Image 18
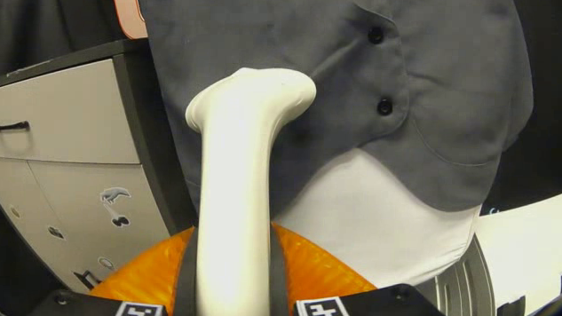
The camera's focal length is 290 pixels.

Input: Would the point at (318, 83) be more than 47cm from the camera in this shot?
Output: No.
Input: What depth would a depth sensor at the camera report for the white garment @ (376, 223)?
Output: 32.0cm.
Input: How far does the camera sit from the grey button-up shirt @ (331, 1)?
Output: 22.5cm.
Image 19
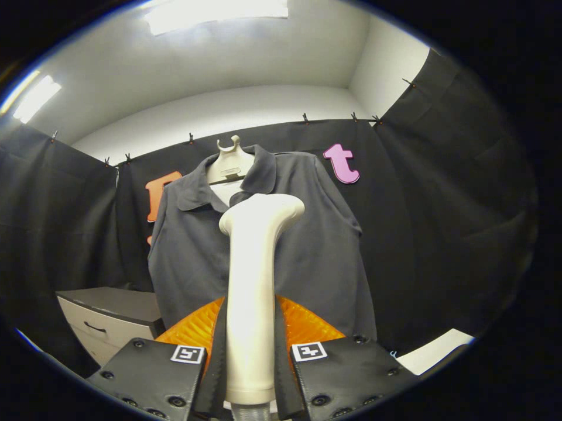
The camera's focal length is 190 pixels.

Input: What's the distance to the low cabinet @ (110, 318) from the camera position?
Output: 26.3cm.
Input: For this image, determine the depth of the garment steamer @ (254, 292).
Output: 10.9cm.
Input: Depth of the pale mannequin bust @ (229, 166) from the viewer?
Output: 44.4cm.
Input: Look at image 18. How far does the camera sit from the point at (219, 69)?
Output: 26.3cm.
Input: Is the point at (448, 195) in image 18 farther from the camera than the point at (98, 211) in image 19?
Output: No.
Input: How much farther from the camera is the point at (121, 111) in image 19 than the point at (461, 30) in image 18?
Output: 131.9cm.
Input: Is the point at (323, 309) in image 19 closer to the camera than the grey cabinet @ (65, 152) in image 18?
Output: Yes.
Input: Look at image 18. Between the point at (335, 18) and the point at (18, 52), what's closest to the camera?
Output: The point at (335, 18).
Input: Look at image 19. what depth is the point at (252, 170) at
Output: 39.4cm.
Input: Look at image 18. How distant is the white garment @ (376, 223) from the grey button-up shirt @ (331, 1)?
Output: 27.2cm.
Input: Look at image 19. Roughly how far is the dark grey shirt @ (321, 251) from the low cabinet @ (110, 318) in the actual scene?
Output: 56.8cm.
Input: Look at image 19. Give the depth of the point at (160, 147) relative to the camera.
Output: 115.7cm.
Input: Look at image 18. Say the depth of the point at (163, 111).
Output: 34.5cm.
